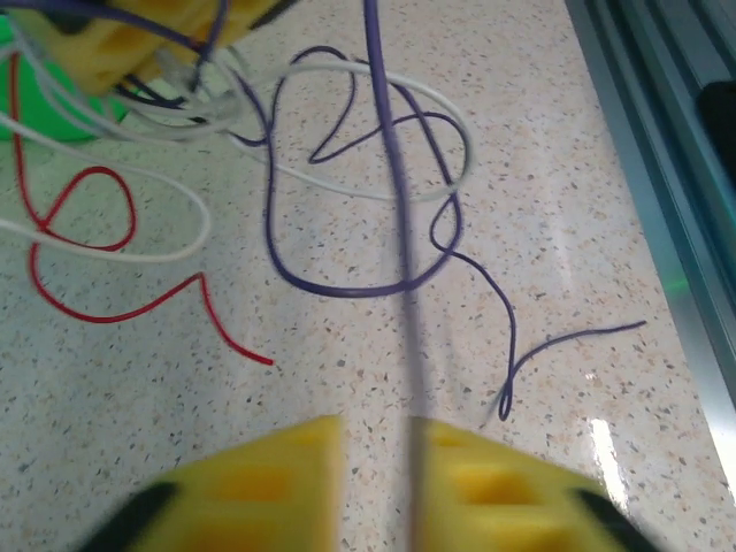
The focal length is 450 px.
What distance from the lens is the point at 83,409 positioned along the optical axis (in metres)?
0.203

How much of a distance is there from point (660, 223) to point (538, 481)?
0.219 m

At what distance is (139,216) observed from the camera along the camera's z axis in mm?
260

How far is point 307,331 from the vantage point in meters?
0.215

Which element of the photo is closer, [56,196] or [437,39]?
[56,196]

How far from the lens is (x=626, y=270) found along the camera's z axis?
8.57 inches

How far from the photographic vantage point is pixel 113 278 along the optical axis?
0.783 feet

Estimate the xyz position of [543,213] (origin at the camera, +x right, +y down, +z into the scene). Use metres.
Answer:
(0.094, -0.033, 0.239)

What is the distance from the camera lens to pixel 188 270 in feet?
0.781

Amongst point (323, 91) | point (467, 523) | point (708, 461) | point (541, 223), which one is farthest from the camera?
point (323, 91)

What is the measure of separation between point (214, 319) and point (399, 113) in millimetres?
172

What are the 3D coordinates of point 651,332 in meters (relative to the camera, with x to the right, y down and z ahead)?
(0.128, 0.026, 0.201)

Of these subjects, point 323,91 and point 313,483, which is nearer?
point 313,483

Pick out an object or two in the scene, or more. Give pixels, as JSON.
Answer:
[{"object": "taut purple cable", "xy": [403, 230]}]

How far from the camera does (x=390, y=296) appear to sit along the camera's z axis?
221 mm

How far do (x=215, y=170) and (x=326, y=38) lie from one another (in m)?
0.144

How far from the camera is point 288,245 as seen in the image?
24.1cm

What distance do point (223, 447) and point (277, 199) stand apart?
13.6cm
